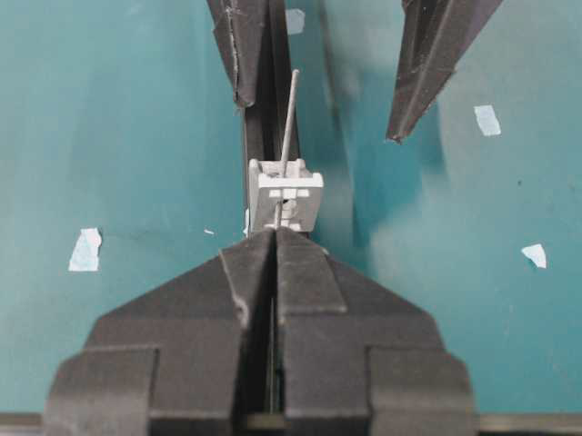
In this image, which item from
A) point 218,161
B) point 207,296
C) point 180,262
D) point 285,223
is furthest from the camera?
point 218,161

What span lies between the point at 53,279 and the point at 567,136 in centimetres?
23.6

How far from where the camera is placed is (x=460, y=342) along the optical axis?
0.720 ft

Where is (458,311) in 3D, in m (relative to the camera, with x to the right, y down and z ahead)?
(0.066, 0.032, 0.226)

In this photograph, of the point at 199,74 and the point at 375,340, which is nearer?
the point at 375,340

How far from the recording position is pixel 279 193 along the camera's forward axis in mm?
173

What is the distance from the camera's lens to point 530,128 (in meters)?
0.280

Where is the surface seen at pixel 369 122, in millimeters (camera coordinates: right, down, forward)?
(38, -48, 271)

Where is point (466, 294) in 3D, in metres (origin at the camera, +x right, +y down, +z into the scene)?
(0.069, 0.027, 0.230)

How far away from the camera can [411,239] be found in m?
0.241

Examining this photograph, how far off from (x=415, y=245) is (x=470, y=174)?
4.8cm

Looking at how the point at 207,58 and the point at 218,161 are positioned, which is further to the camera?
the point at 207,58

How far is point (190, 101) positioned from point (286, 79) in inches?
2.18

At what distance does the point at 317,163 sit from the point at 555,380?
0.125m

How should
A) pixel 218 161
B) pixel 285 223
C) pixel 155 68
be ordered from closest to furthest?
pixel 285 223
pixel 218 161
pixel 155 68

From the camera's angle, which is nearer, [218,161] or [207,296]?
[207,296]

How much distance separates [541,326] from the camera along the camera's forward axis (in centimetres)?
22.6

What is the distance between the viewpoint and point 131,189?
0.785 feet

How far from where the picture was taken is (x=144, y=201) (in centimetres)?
23.7

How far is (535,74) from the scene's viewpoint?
0.983 ft

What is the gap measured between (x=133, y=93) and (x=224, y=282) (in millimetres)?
187

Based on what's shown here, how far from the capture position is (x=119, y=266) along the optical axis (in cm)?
22.1

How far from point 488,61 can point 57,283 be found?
0.757 ft
